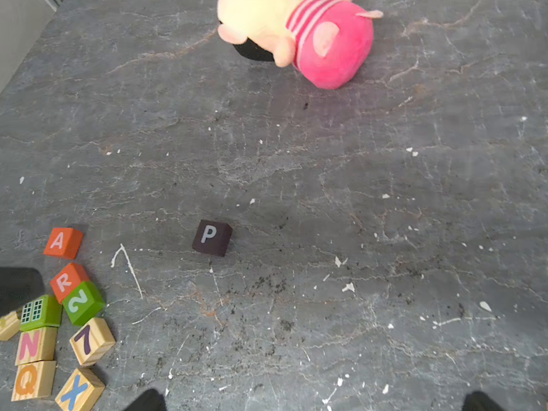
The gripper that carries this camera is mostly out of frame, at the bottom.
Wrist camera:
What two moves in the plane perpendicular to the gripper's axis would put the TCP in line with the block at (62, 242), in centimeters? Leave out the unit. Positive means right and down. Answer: (-28.2, 9.2)
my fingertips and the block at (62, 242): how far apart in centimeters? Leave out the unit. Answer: 38.3
